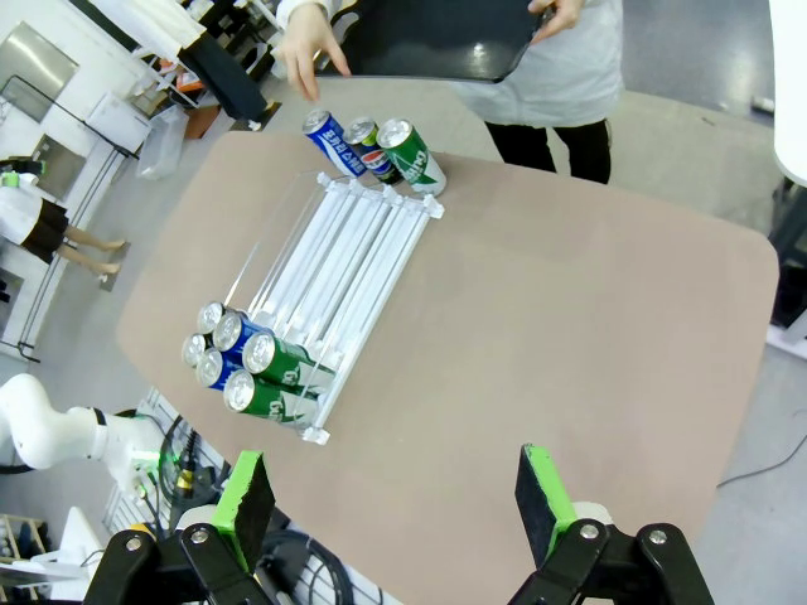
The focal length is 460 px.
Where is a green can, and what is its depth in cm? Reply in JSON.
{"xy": [407, 151], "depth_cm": 58.3}
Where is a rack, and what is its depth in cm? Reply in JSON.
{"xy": [320, 296], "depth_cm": 69.8}
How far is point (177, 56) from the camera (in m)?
1.931
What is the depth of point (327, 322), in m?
0.677
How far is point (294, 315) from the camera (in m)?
0.708
